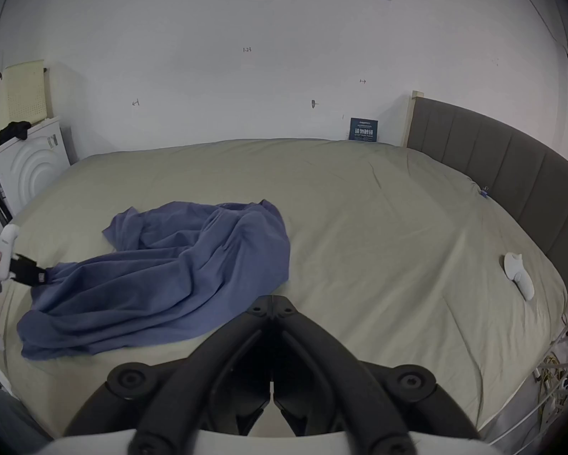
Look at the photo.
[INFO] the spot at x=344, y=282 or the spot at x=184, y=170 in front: spot at x=344, y=282
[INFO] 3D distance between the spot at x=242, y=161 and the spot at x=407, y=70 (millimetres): 1092
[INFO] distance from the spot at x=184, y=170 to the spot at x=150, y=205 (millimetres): 219
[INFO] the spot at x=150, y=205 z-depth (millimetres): 426
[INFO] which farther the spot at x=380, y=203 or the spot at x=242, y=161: spot at x=242, y=161
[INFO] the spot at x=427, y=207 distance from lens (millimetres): 457
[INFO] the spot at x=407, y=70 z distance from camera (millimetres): 781
